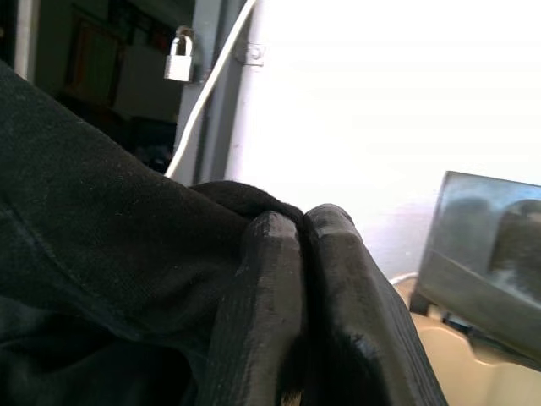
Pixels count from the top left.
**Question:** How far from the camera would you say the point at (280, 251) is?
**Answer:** 6.9 cm

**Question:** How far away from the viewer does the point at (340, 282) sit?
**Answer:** 6.2 cm

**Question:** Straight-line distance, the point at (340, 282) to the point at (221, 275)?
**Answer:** 4.3 cm

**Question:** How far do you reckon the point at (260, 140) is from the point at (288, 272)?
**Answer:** 58.5 cm

